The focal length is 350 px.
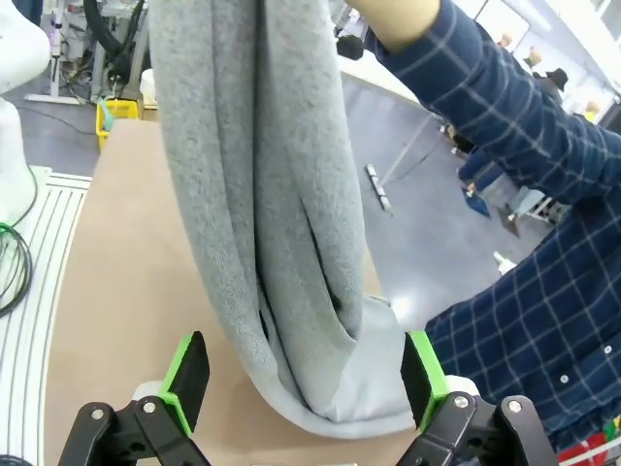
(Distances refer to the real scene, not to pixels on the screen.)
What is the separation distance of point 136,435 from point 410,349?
0.101m

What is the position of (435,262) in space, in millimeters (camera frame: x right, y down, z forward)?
(860, 138, 2338)

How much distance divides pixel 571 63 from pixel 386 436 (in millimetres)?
6235

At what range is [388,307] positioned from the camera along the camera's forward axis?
2.241 feet

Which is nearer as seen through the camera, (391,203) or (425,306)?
(425,306)

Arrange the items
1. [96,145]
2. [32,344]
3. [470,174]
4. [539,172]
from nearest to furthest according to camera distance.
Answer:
[539,172] < [32,344] < [96,145] < [470,174]

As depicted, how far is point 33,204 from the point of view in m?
0.620

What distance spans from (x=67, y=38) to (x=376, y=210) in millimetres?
2571

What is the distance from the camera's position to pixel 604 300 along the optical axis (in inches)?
13.32

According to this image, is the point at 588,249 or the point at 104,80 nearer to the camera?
the point at 588,249

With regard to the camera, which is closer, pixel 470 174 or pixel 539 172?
pixel 539 172

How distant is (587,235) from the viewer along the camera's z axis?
14.70 inches

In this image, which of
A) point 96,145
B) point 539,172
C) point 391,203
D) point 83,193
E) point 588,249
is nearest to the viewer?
point 539,172

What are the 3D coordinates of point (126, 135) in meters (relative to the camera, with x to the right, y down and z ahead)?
(-0.417, -0.242, 0.696)

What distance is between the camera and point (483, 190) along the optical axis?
3428mm

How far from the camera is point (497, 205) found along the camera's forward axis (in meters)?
3.402

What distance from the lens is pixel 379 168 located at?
2.851 meters

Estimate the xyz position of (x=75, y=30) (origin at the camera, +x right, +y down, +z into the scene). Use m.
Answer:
(-1.660, -1.492, 1.744)

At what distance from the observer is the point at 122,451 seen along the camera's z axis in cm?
8.2

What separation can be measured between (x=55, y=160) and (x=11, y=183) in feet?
4.707

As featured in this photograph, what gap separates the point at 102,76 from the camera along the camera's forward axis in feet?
6.425

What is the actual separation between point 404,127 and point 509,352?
363.2cm

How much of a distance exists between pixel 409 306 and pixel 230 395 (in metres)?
1.678
